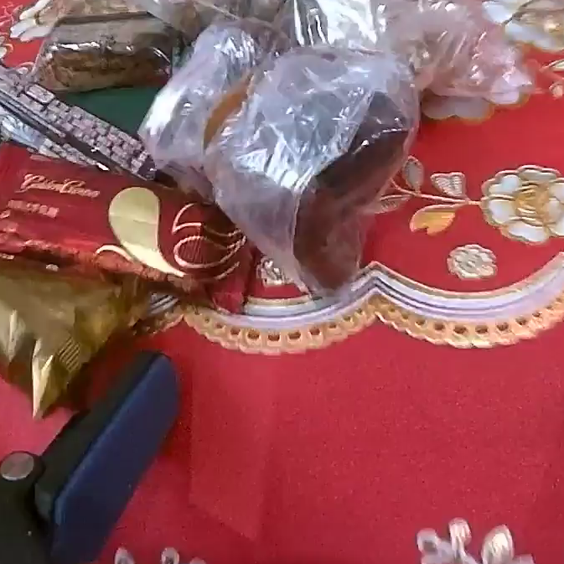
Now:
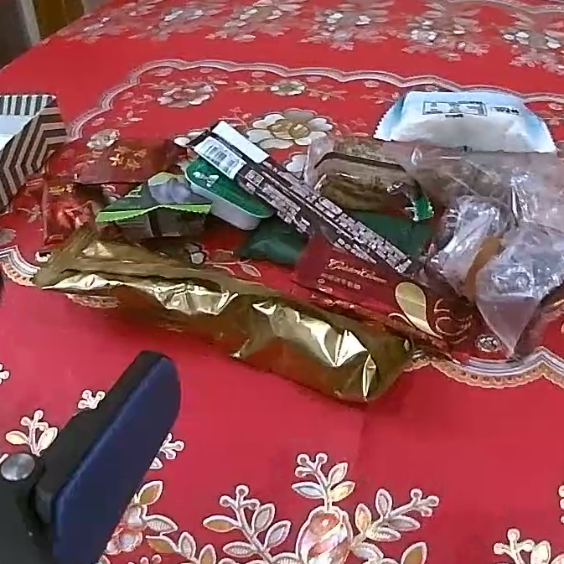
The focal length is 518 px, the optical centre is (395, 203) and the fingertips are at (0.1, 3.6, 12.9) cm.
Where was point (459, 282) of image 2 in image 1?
[197, 175]
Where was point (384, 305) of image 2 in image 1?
[89, 236]
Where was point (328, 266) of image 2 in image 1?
[21, 188]
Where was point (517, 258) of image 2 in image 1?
[266, 114]
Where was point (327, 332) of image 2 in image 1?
out of view
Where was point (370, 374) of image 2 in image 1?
[44, 368]
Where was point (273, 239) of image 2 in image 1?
out of view
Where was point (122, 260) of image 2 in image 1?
out of view
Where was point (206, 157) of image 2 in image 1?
out of view
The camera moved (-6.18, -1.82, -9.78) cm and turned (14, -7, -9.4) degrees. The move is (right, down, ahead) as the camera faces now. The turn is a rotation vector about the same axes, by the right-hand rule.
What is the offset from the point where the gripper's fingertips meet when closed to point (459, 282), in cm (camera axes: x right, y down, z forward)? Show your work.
Same point in image 1: (197, 175)
Lens distortion: small
With the camera's turn undone = (197, 175) rotated by (-14, 7, 9.4) degrees = (262, 275)
Disparity in x = 262 - 459 = -197 px
Pixels from centre = 262 - 395 = -133 px
Depth = (focal length · move right - pixels from centre · move ahead) / disparity = (518 · (-6.18) - (-133) · (-9.78)) / (-197) = (-3201.24 - 1300.74) / (-197) = -4501.98 / (-197) = 22.9 cm
Right of the camera = (x - centre x) · depth / focal length = (459 - 395) · 22.9 / 518 = 2.8 cm
Down from the camera = (y - centre y) · depth / focal length = (282 - 203) · 22.9 / 518 = 3.5 cm
Offset = (right, down, depth) - fingertips = (2.8, 3.5, 22.9) - (0.1, 3.6, 12.9) = (2.7, -0.1, 10.0) cm
Between the fingers? no
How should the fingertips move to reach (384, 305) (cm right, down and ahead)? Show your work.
Same point in image 1: (89, 236)
Lens distortion: too large to triangulate
Depth ≈ 21.8 cm
Right of the camera = (x - centre x) · depth / focal length = (384 - 395) · 21.8 / 518 = -0.5 cm
Down from the camera = (y - centre y) · depth / focal length = (305 - 203) · 21.8 / 518 = 4.3 cm
Offset = (right, down, depth) - fingertips = (-0.5, 4.3, 21.8) - (0.1, 3.6, 12.9) = (-0.6, 0.7, 8.9) cm
Between the fingers? no
